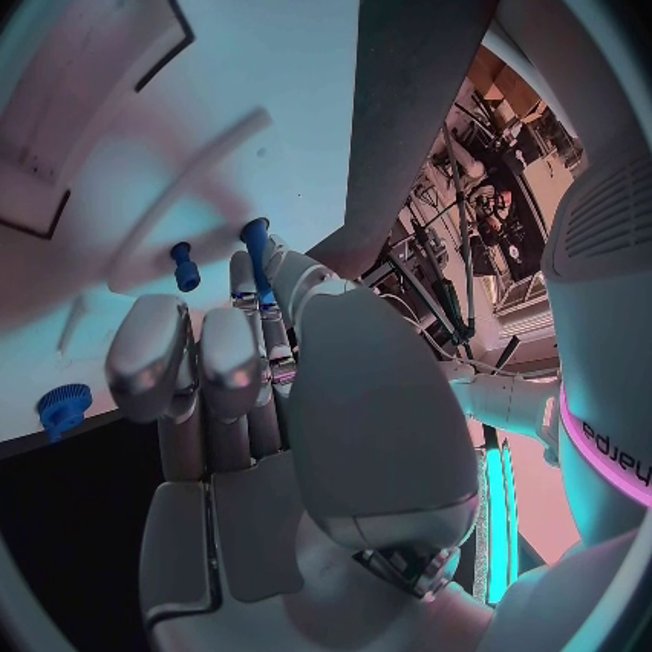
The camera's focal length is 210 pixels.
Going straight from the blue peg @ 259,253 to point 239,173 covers 40 mm.
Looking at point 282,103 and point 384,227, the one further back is point 384,227.
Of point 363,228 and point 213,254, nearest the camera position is point 213,254.
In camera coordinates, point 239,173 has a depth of 88 mm.
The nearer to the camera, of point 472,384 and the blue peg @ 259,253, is the blue peg @ 259,253.
